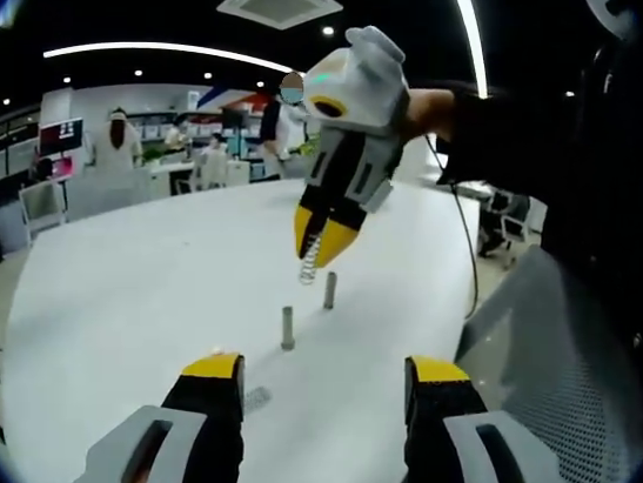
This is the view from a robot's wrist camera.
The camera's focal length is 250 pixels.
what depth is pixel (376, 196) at 197 mm.
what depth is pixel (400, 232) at 733 mm.
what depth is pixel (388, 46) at 129 mm.
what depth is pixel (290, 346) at 279 mm.
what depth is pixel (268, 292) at 391 mm.
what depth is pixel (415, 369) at 89 mm.
